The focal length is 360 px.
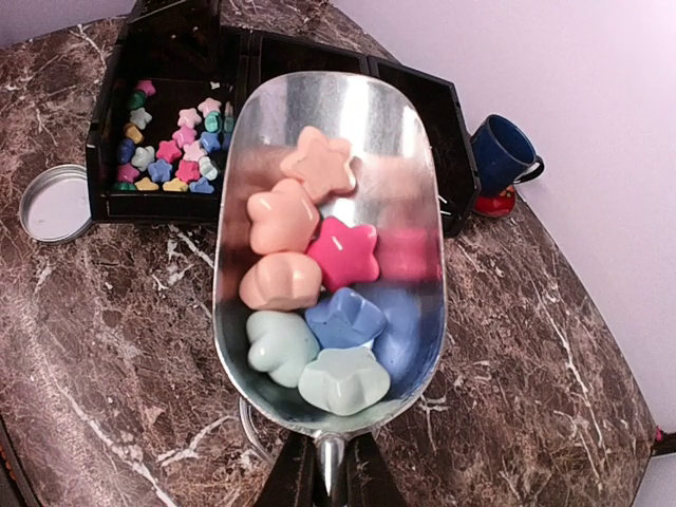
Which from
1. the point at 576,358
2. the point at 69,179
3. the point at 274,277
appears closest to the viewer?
the point at 274,277

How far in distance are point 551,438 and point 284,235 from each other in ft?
1.424

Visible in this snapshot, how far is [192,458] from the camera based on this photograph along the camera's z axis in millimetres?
230

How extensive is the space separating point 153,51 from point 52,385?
30.3 cm

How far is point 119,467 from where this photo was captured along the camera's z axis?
0.207m

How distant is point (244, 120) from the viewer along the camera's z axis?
9.2 cm

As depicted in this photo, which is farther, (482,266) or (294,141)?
(482,266)

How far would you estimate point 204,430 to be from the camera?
0.799 ft

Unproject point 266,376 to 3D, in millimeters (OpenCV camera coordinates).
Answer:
(-15, 29, 81)

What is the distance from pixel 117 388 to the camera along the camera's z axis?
23.5 cm

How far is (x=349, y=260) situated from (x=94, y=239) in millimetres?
287

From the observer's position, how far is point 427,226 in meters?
0.092

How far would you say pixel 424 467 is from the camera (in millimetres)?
282

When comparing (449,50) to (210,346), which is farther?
(449,50)

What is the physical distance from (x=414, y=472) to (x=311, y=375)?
10.65 inches

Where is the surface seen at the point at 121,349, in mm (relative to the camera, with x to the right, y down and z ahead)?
(-164, 76, 249)

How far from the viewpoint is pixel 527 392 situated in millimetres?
356
